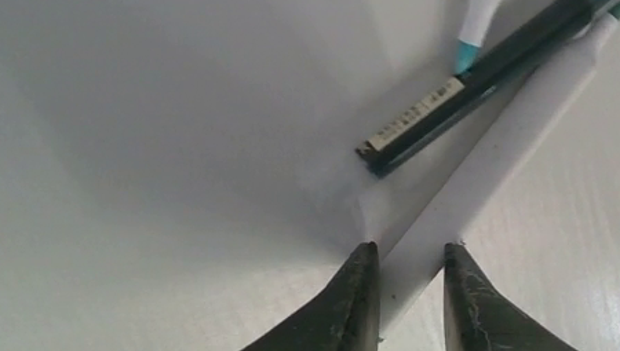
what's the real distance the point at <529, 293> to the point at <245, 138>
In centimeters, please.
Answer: Roughly 9.8 cm in a straight line.
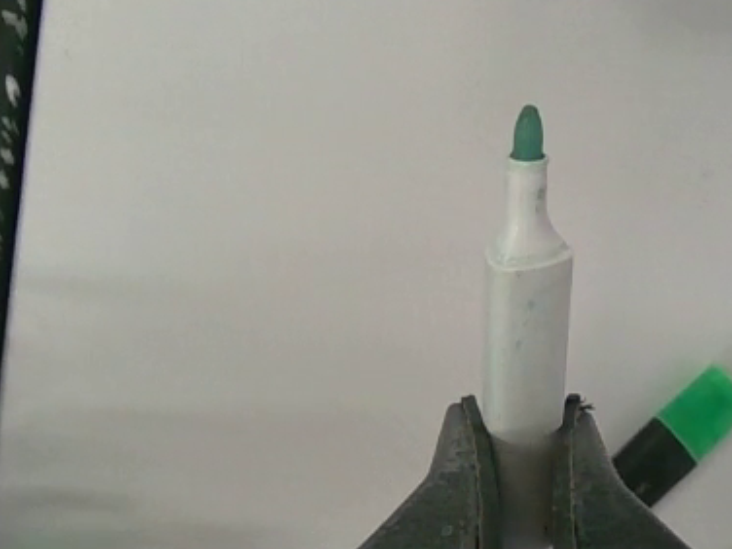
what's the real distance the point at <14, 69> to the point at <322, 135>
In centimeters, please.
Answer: Roughly 9.1 cm in a straight line.
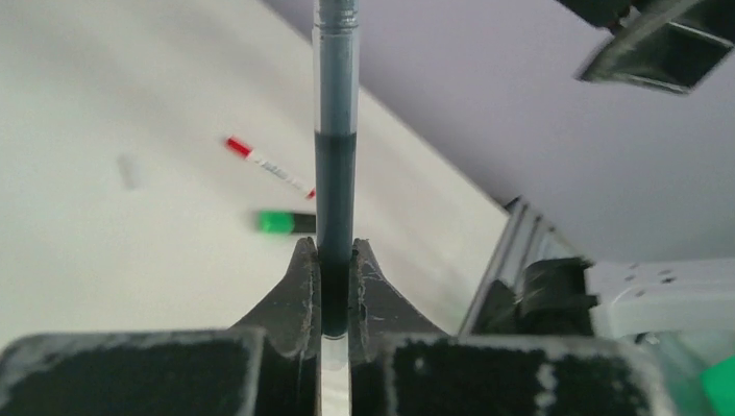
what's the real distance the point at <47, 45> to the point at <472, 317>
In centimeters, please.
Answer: Roughly 59.2 cm in a straight line.
